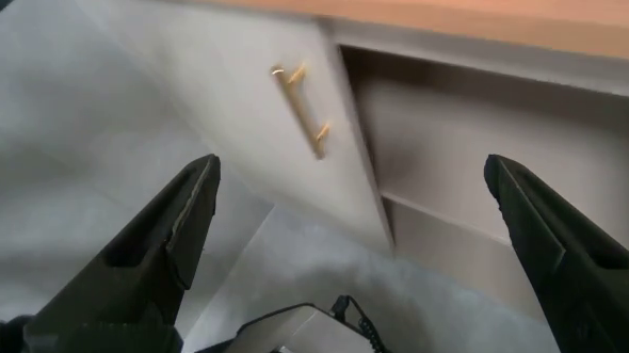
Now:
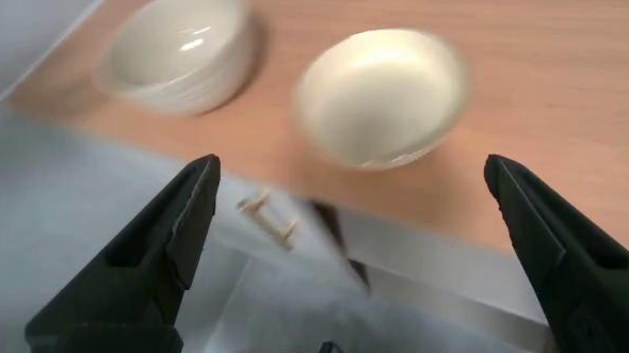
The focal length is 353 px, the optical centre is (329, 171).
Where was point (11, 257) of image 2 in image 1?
[39, 143]
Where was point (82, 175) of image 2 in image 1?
[117, 74]
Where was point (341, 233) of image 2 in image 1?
[378, 167]
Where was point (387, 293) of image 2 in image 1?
[415, 254]
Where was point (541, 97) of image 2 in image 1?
out of view
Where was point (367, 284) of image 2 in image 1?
[394, 240]
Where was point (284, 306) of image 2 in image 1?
[302, 261]
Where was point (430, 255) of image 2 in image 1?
[476, 195]
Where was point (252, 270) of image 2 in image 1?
[273, 223]
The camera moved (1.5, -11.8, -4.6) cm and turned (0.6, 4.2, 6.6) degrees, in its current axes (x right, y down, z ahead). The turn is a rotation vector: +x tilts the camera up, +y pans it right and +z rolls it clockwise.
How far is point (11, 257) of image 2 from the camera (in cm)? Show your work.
Same point in image 1: (39, 143)
Lens distortion: small
Without the rotation = (39, 143) rotated by (-0.6, -4.2, -6.6) degrees = (-8, 182)
Disparity in y = 182 − 257 = -75 px
Pixels from centre = 182 − 171 = 11 px
Depth = (focal length × move down − pixels from centre × move ahead) ÷ disparity = (353 × (-11.8) − 11 × (-4.6)) ÷ (-75) = (-4165.4 − (-50.6)) ÷ (-75) = -4114.8 ÷ (-75) = 54.9 cm
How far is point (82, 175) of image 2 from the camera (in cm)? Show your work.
Same point in image 1: (117, 74)
Lens distortion: small
Without the rotation = (117, 74) rotated by (-0.6, -4.2, -6.6) degrees = (71, 101)
Disparity in y = 101 − 175 = -74 px
Pixels from centre = 101 − 171 = -70 px
Depth = (focal length × move down − pixels from centre × move ahead) ÷ disparity = (353 × (-11.8) − (-70) × (-4.6)) ÷ (-74) = (-4165.4 − 322) ÷ (-74) = -4487.4 ÷ (-74) = 60.6 cm
